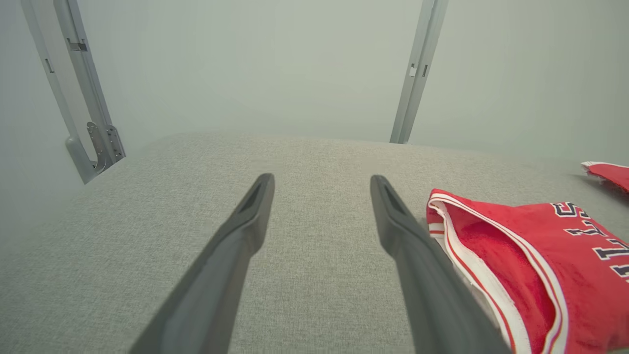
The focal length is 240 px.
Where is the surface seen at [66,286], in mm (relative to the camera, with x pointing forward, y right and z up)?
(201, -221, -105)

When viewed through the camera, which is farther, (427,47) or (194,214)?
(427,47)

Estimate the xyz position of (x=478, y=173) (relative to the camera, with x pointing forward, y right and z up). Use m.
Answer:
(0.407, 0.285, -0.007)

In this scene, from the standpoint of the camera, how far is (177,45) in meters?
0.696

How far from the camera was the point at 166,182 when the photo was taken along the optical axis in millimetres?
337

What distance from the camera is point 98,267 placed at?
219mm

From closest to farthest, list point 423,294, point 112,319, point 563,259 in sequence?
point 423,294 → point 112,319 → point 563,259

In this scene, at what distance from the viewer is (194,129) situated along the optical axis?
818mm

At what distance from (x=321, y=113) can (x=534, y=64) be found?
27.25 inches

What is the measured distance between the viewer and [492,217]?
0.837ft

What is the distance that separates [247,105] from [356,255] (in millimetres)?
666

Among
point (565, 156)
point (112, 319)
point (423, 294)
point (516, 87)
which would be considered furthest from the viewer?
point (565, 156)

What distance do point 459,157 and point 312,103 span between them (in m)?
0.469

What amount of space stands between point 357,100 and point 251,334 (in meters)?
0.716

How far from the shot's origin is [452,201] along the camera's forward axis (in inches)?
9.85

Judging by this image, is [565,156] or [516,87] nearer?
[516,87]

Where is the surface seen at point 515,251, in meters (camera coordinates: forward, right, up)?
(0.223, 0.194, -0.080)

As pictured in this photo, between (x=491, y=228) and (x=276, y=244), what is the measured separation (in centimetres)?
22.5

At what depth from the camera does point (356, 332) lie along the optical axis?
0.191 meters

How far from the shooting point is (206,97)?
30.33 inches

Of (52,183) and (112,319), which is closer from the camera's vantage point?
(112,319)

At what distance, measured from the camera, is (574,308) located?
0.182 meters

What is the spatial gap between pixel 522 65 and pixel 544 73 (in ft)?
0.283
